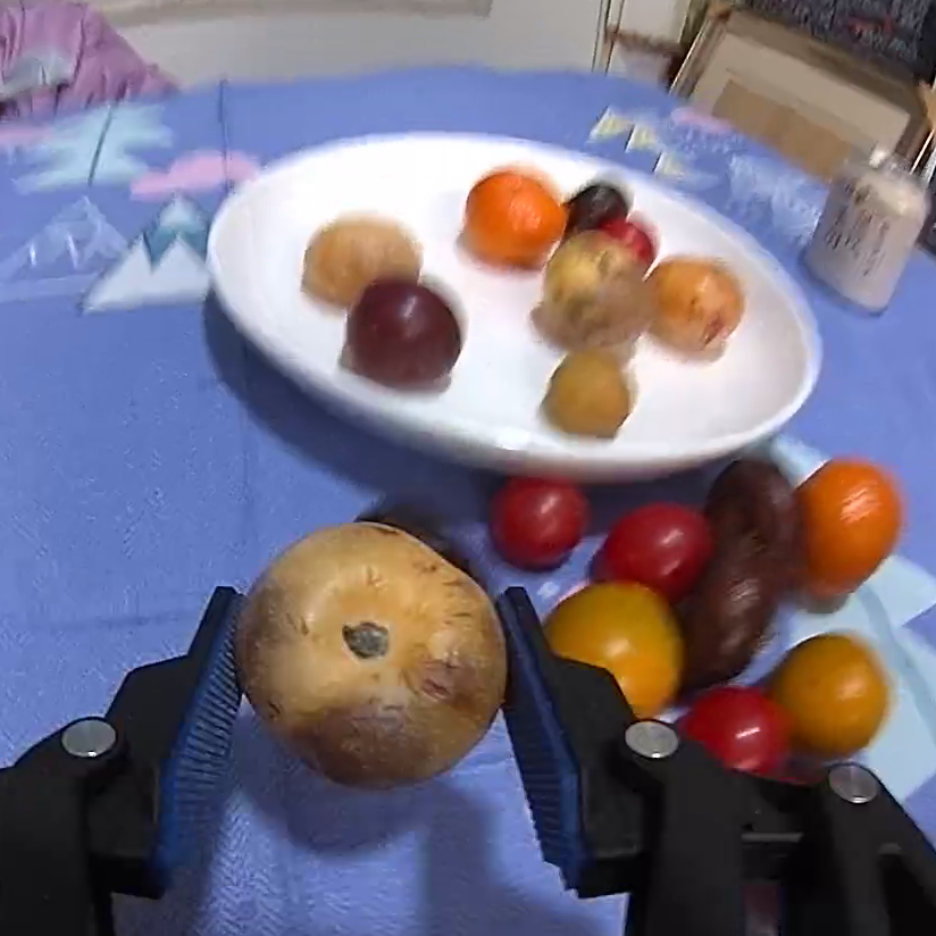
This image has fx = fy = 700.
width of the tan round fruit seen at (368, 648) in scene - 4.4cm
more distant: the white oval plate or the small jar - The small jar
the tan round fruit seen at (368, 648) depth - 10.1cm
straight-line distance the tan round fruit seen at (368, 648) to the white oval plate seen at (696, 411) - 19.9cm
